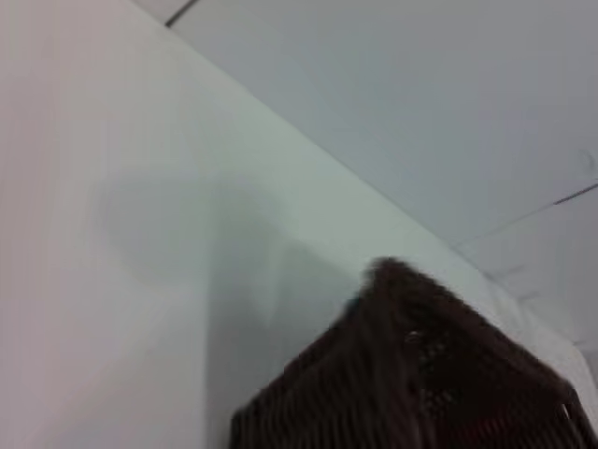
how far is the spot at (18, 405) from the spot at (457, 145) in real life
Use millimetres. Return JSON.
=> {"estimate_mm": 373}
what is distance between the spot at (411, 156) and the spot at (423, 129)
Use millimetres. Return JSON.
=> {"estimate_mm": 30}
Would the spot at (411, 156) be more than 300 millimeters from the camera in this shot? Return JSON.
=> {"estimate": true}
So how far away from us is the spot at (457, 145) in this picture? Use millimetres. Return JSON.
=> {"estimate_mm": 465}
